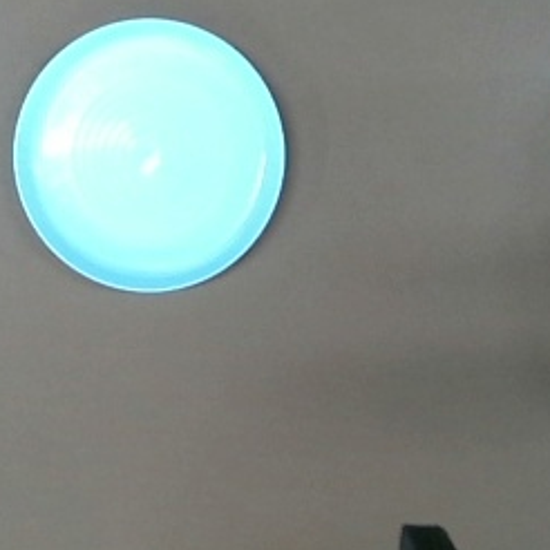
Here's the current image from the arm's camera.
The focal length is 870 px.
Let's figure out how wide the light blue plate at [148, 153] is. (Unit: centimetres)
Answer: 18.5 cm.
